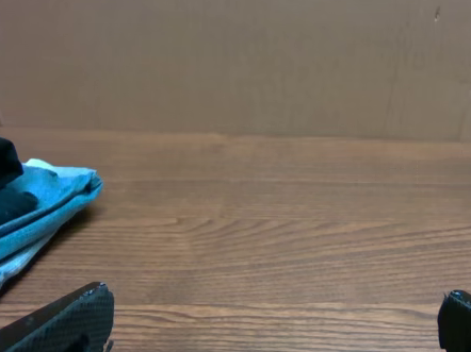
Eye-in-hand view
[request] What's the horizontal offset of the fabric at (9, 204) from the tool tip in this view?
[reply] left: 22.7 cm
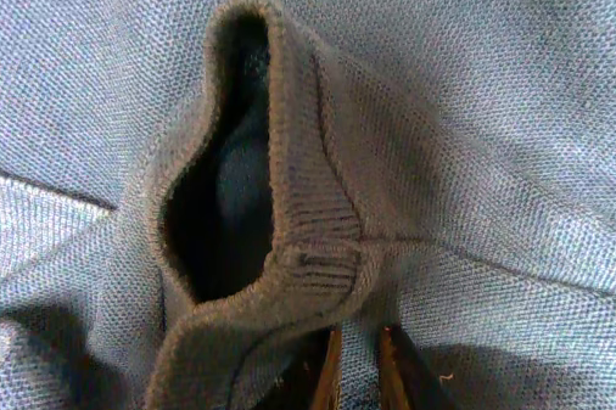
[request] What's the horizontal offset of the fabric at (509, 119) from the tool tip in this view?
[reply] right: 3.4 cm
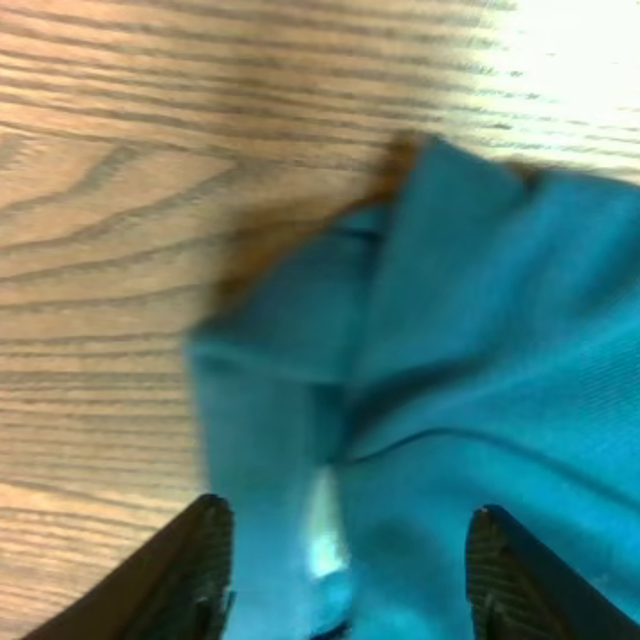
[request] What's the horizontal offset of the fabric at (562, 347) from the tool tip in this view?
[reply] right: 5.9 cm
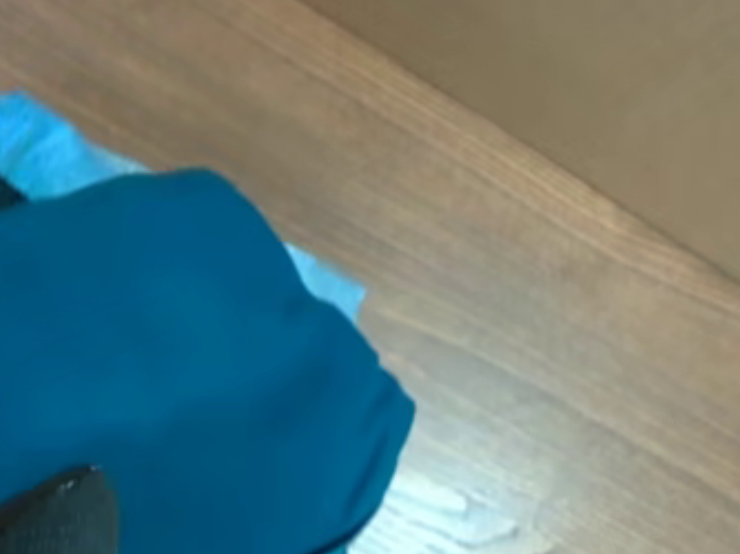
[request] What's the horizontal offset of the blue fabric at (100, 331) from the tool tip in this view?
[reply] left: 12.9 cm
